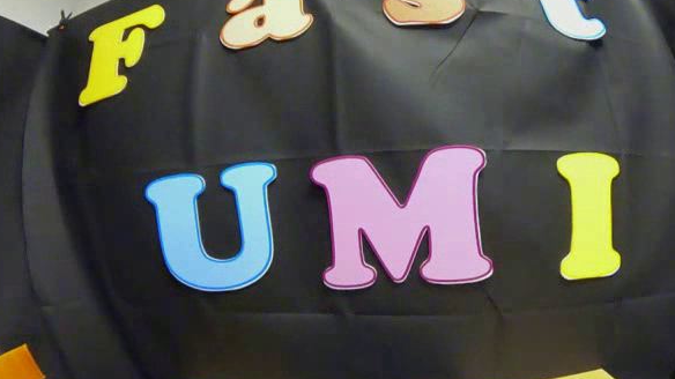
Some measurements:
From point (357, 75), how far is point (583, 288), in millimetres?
About 724 millimetres apart.

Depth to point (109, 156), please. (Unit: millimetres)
Looks like 830 millimetres.

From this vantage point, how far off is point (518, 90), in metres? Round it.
Depth: 0.71 metres.

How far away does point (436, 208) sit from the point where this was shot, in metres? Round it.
About 0.72 metres.

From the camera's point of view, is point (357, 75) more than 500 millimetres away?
Yes.

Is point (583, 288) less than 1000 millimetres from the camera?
Yes.

